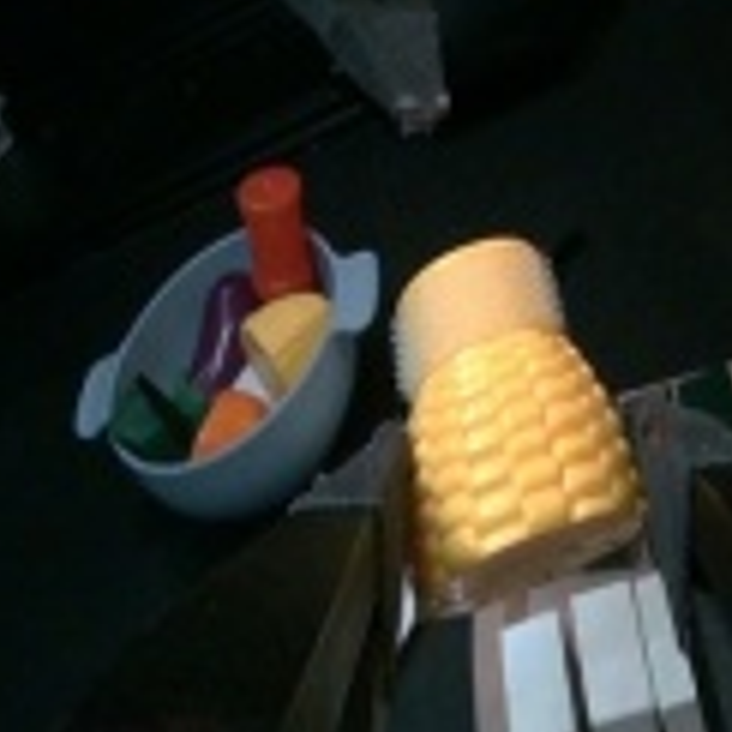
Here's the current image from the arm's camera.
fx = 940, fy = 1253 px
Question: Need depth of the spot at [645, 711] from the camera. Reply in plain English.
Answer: From the lens, the spot at [645, 711] is about 27.8 centimeters away.

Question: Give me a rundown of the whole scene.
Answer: A yellow toy corn piece sits between the gripper fingers in the foreground. To its left, a blue-grey bowl with two side handles holds several colourful toy food pieces, including red, purple, yellow, orange and green ones. The surface and background are very dark.

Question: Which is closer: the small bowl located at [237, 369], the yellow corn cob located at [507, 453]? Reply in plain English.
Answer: Between the small bowl located at [237, 369] and the yellow corn cob located at [507, 453], the lens is nearest to the yellow corn cob.

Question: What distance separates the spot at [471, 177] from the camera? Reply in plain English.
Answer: Relative to the camera, the spot at [471, 177] sits at a depth of 52.5 centimeters.

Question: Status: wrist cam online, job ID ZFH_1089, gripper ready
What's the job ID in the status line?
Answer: ZFH_1089

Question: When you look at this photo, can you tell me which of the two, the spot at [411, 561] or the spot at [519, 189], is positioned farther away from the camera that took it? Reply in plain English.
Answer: Checking the spot at [411, 561] against the spot at [519, 189], the farther from the camera turns out to be the spot at [519, 189].

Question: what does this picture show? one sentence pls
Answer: A gripper's view of a toy corn piece between its fingers, next to a blue-grey bowl of toy food on a dark surface.

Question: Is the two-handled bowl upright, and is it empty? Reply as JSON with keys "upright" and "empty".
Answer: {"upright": true, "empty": false}

